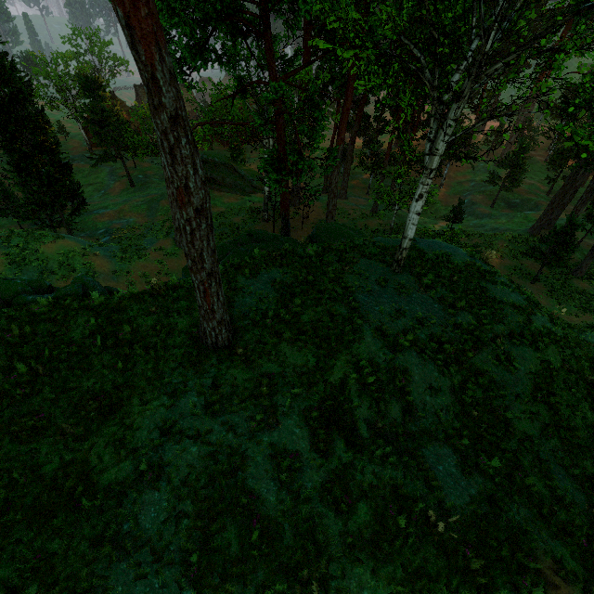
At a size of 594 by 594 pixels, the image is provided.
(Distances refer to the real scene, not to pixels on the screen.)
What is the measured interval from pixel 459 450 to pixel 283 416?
5.55 metres

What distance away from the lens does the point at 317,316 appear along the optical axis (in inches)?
419

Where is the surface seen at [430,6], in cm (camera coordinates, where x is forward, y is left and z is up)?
(777, -348, 759)

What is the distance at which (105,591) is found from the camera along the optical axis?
17.6ft

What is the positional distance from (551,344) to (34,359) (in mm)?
18754

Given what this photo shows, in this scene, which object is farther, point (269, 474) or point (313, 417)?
point (313, 417)

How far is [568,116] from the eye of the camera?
2300 cm

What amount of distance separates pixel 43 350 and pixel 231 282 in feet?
20.3

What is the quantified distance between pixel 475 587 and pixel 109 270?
25.8 metres

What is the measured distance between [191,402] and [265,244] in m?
9.50

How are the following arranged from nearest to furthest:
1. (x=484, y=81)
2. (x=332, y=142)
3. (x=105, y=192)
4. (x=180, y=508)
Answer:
(x=180, y=508)
(x=484, y=81)
(x=332, y=142)
(x=105, y=192)

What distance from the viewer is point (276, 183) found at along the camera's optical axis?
13.8 m

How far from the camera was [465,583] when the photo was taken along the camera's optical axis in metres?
6.14

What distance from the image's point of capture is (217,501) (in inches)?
253

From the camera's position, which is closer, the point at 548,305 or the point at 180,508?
the point at 180,508

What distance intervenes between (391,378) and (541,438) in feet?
19.8

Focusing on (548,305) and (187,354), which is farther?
(548,305)

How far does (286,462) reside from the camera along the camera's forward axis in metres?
6.92

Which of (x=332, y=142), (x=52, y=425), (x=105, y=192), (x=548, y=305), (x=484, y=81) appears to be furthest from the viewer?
(x=105, y=192)

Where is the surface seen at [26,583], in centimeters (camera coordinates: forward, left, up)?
(539, 491, -520)

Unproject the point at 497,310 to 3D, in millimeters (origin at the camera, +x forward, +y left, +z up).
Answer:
(12242, -8244, -555)

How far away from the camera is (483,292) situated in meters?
12.9

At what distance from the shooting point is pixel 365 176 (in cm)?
5053
